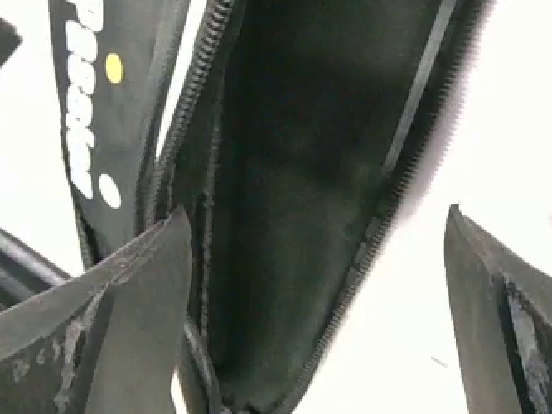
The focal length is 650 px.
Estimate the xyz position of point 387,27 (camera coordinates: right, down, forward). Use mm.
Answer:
(28, -46, 161)

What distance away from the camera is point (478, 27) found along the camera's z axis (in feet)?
0.489

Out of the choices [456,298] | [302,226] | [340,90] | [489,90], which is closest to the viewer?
[456,298]

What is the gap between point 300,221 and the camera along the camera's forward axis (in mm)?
203

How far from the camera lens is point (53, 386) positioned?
8.3cm

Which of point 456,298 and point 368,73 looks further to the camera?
point 368,73

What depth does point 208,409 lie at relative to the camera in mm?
213

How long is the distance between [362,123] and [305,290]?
0.063 meters

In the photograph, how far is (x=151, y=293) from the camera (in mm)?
120

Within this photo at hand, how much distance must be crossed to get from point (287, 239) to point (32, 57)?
0.157 metres

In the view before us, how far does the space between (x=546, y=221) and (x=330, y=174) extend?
62mm

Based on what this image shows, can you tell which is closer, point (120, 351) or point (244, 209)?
point (120, 351)

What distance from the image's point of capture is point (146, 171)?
0.177 m

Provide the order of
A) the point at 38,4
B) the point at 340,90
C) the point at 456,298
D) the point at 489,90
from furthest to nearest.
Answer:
the point at 38,4, the point at 340,90, the point at 489,90, the point at 456,298

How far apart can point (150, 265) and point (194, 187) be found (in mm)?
70

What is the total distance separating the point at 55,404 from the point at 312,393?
0.169m

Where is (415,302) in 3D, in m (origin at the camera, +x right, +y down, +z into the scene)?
(0.042, 0.028, 0.194)

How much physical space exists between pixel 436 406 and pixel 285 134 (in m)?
0.096

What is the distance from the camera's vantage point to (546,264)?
16.0 centimetres

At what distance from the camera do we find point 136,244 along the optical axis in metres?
0.130

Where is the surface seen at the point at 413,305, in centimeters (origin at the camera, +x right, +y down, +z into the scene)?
(4.1, 2.9, 19.5)

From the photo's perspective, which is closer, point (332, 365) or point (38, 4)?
point (332, 365)

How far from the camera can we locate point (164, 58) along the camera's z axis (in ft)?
0.513
